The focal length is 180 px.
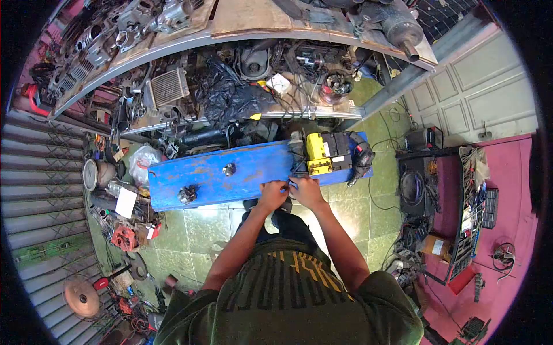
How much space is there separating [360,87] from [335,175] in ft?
3.708

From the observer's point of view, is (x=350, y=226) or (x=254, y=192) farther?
(x=350, y=226)

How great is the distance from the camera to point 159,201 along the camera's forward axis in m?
0.852

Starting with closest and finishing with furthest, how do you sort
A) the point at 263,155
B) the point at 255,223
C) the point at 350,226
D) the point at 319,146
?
the point at 255,223
the point at 319,146
the point at 263,155
the point at 350,226

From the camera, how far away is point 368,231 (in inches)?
52.95

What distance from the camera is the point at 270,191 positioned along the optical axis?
0.534m

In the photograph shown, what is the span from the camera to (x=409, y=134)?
1.375 metres

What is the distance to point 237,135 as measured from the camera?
46.97 inches

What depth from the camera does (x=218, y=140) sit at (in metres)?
1.260

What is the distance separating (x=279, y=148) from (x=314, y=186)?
0.400m

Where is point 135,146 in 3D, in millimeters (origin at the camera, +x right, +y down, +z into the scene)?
(-1262, -252, 1274)

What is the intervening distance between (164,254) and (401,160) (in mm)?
2335

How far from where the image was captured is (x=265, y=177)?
88.0cm

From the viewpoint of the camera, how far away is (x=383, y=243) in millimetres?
1330

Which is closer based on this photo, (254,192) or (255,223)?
(255,223)

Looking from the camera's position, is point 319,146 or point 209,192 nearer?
point 319,146

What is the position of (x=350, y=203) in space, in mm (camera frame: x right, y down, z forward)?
(656, 249, 1369)

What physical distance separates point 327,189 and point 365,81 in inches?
44.09

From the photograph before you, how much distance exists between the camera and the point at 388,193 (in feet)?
4.537

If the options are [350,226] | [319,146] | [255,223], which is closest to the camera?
[255,223]

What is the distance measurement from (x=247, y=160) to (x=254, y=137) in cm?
35.5

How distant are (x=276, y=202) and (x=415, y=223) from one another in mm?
1463

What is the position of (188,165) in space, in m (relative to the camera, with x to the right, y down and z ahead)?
(-0.441, -0.040, 0.870)
